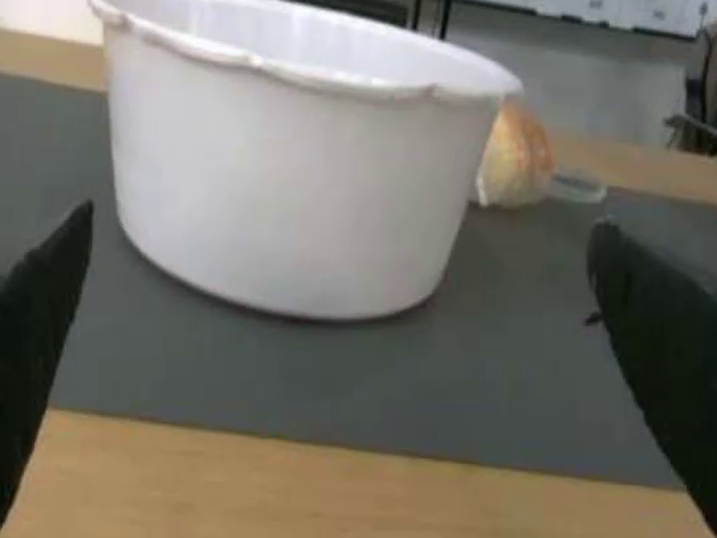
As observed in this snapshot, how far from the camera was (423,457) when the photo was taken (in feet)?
0.793

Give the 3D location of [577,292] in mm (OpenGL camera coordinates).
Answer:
(129, -10, -401)

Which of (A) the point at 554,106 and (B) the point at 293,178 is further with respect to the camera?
(A) the point at 554,106

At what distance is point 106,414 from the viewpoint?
0.716 ft

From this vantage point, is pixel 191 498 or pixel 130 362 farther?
pixel 130 362

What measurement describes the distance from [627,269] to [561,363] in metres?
0.208

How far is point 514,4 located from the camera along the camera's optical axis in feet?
9.547

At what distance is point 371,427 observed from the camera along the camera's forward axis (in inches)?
9.73

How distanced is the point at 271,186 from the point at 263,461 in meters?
0.085

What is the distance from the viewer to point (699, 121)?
7.155 feet

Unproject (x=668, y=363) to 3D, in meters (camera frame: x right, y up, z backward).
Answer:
(0.051, -0.012, -0.112)

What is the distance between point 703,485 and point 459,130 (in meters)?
0.188

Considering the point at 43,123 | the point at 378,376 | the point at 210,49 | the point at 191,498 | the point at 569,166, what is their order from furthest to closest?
1. the point at 569,166
2. the point at 43,123
3. the point at 378,376
4. the point at 210,49
5. the point at 191,498

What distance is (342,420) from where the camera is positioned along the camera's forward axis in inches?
9.73

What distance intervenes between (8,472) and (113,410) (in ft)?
0.437

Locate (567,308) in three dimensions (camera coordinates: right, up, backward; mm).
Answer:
(116, -16, -376)

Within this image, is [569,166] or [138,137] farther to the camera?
[569,166]

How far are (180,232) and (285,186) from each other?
0.177 ft

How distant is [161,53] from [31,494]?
135 millimetres

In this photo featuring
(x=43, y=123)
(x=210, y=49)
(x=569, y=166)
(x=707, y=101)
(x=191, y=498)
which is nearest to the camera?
(x=191, y=498)

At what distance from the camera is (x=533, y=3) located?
2929 millimetres

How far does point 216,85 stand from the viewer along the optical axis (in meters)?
0.245

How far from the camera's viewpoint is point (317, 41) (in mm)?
433
